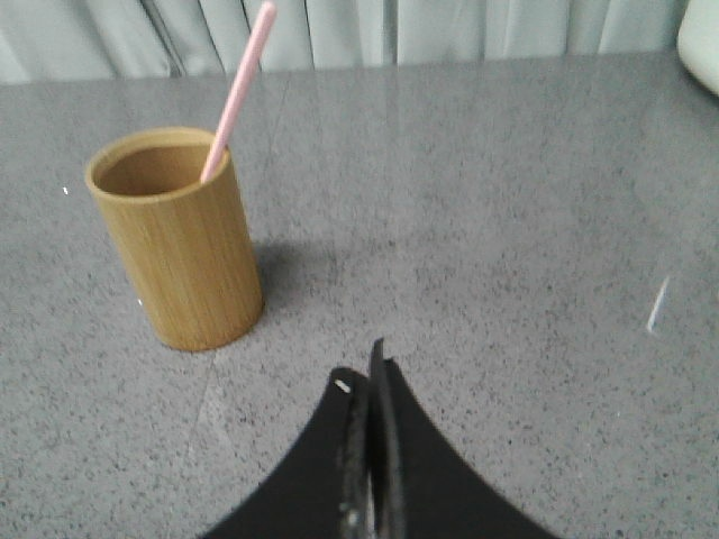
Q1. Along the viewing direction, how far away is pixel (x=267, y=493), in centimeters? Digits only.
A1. 7.1

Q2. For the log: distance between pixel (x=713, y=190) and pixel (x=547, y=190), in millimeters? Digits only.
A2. 138

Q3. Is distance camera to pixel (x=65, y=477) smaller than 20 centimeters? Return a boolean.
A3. false

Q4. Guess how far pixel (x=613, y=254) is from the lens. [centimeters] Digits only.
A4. 42.9

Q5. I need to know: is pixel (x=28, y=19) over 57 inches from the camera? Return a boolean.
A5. false

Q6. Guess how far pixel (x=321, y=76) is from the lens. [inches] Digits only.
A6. 27.9

